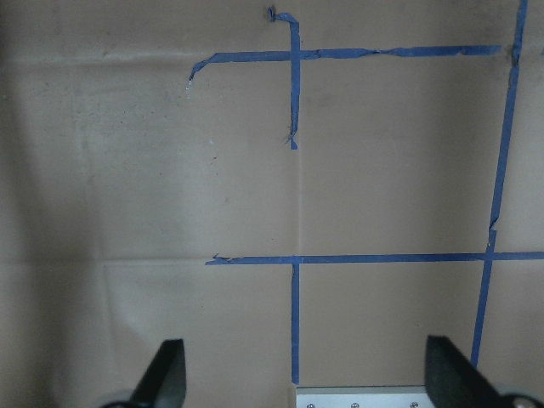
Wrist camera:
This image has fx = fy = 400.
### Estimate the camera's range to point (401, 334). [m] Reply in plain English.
From the viewpoint of this photo, point (401, 334) is 0.527m away.

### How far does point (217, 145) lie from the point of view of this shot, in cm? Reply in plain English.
From the viewpoint of this photo, point (217, 145) is 45.8cm away.

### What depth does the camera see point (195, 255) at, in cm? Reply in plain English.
The distance from the camera to point (195, 255) is 49.8cm.

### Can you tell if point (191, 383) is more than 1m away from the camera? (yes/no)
no

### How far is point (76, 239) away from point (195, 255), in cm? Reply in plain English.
The vector from point (76, 239) to point (195, 255) has a length of 15.1cm.

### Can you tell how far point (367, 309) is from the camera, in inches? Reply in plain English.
The depth of point (367, 309) is 20.3in.

